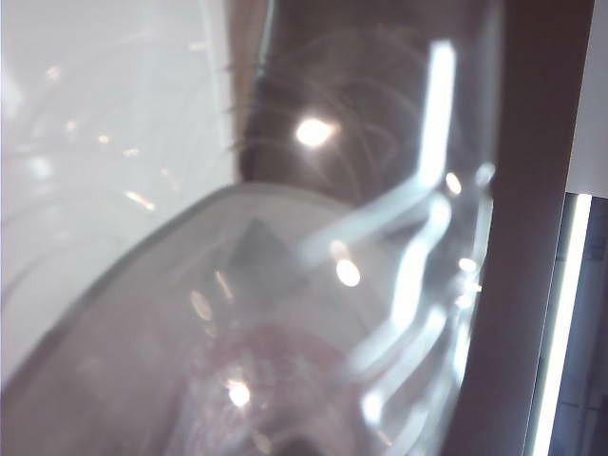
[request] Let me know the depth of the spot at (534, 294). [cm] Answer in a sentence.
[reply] Its depth is about 40.8 cm.
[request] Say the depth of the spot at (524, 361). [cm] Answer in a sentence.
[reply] Its depth is about 40.8 cm.
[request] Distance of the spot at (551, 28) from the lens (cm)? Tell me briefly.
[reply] Maybe 41.6 cm.
